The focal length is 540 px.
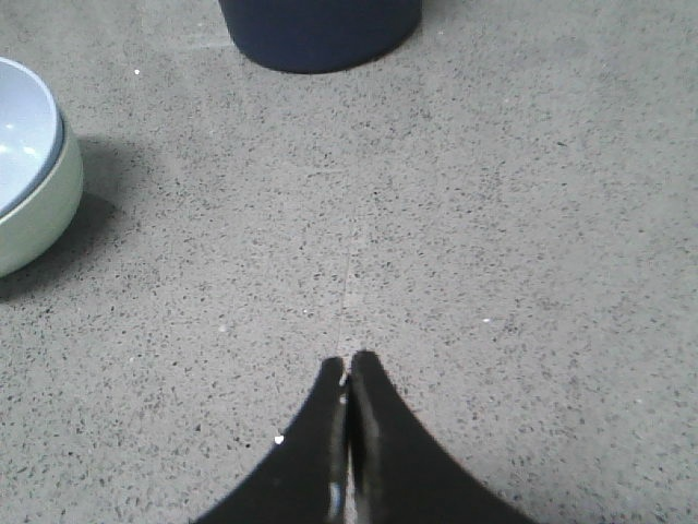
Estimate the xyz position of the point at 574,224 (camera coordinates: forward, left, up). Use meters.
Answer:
(0.289, -0.123, 0.013)

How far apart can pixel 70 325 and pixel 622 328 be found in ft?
0.912

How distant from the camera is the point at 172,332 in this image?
10.99 inches

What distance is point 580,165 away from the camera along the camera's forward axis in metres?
0.315

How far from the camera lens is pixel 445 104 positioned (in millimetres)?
363

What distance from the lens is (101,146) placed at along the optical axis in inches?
14.96

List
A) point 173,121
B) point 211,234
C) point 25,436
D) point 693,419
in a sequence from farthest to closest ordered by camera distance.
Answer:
point 173,121
point 211,234
point 25,436
point 693,419

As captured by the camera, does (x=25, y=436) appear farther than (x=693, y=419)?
Yes

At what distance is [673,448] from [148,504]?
0.216 meters

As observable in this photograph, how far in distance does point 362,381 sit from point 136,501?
18.0 centimetres

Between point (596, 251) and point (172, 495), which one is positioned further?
point (596, 251)

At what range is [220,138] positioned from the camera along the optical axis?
0.370 meters

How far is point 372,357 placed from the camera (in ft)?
0.371

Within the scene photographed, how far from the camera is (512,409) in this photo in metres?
0.234

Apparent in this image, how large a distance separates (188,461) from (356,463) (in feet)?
0.554

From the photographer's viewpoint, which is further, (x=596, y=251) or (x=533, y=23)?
(x=533, y=23)

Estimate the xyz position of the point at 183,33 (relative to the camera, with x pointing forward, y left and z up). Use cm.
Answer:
(45.9, 13.7, 18.3)

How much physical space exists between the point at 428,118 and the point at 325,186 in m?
0.086

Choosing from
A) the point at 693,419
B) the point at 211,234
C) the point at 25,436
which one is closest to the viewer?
the point at 693,419

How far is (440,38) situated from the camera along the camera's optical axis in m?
0.409

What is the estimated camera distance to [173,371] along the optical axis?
0.870 feet

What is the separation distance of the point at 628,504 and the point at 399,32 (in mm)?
330

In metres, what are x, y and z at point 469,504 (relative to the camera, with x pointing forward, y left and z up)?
(0.063, -0.014, -0.029)
